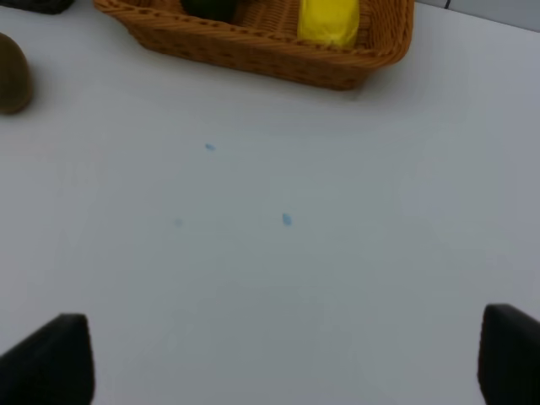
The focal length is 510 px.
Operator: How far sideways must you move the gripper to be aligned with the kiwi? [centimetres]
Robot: 22.9 centimetres left to line up with the kiwi.
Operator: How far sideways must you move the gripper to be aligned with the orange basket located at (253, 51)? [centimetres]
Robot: 1.8 centimetres left to line up with the orange basket.
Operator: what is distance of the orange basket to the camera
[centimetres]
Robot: It's 47.4 centimetres away.
